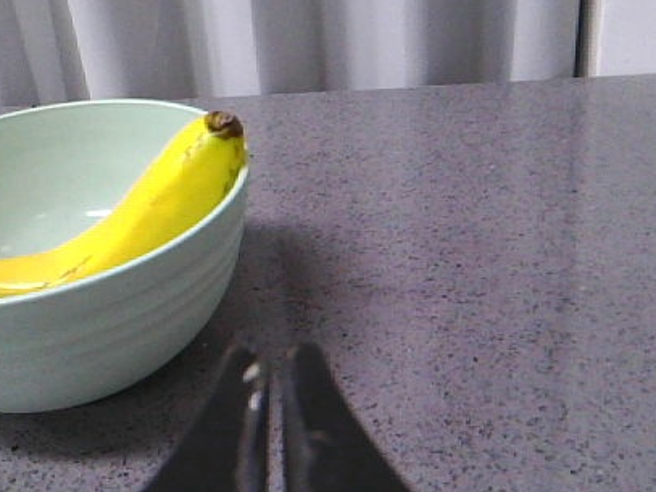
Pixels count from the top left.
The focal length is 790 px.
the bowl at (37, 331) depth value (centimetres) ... 28.3
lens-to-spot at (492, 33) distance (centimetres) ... 67.4
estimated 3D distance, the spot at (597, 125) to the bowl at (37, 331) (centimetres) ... 44.6
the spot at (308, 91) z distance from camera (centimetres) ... 71.5
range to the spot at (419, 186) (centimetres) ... 52.8
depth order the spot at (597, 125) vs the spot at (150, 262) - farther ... spot at (597, 125)
